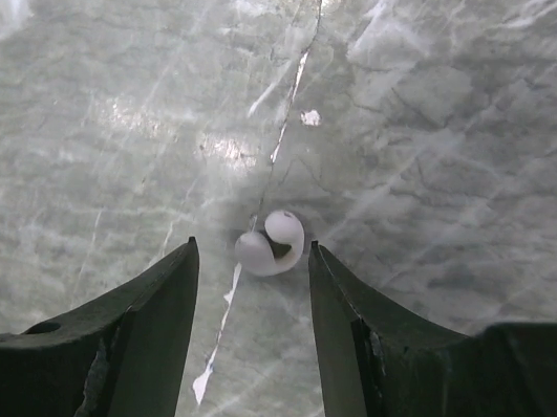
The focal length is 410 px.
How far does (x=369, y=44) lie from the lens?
13.4cm

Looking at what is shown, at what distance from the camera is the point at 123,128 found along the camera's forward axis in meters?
0.162

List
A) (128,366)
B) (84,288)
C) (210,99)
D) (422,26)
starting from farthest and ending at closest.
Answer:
(84,288) → (210,99) → (422,26) → (128,366)

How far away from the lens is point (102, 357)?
0.210ft

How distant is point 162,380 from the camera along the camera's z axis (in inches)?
3.88

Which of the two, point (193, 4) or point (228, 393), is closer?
point (193, 4)

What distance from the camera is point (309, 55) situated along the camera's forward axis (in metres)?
0.139

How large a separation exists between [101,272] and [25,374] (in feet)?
0.500

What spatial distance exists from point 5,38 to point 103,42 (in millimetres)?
44

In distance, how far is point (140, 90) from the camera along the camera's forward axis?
0.155m

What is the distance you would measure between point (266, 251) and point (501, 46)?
107mm

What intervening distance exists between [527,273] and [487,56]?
7.8cm

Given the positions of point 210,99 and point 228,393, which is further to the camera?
point 228,393

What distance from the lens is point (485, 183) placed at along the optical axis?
14.2cm

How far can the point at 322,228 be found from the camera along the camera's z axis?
16.0 centimetres

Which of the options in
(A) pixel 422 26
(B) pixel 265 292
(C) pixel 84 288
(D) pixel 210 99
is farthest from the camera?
(C) pixel 84 288

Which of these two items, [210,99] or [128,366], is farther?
[210,99]

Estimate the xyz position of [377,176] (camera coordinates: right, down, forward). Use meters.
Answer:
(0.035, -0.012, 0.149)

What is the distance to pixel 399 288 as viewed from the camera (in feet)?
0.532

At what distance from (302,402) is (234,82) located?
145 millimetres

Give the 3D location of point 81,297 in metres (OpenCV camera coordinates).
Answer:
(-0.096, 0.043, 0.197)

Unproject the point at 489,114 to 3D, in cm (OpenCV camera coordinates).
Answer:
(6.8, -3.1, 13.5)

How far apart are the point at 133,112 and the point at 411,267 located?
0.403 feet
